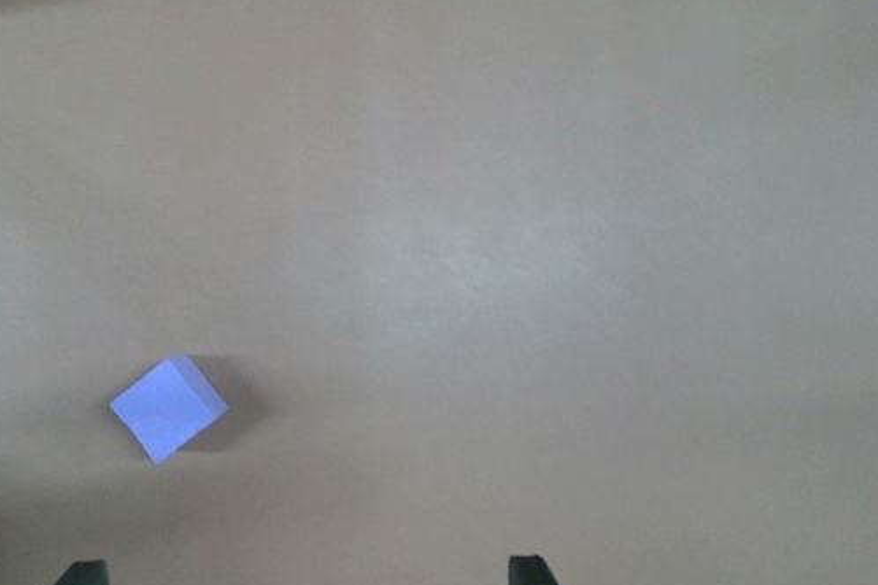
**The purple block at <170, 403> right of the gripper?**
No.

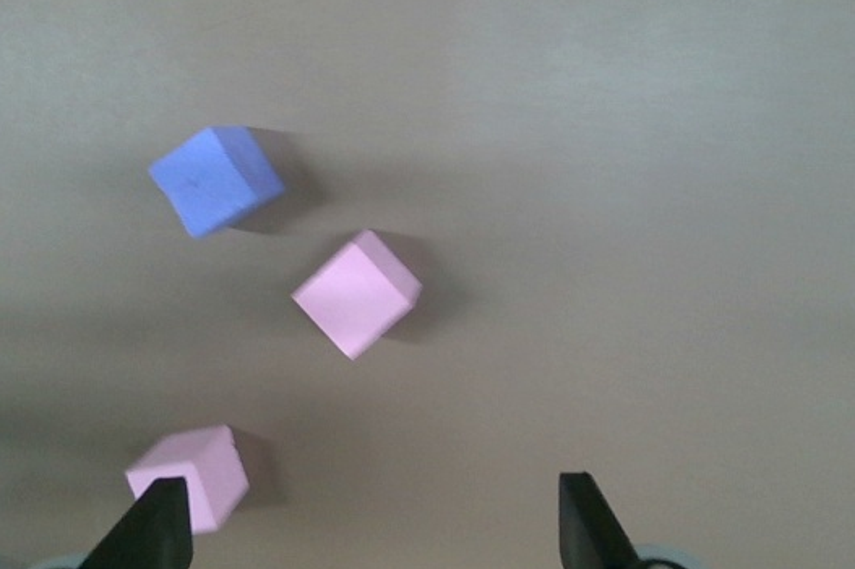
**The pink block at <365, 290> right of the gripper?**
No.

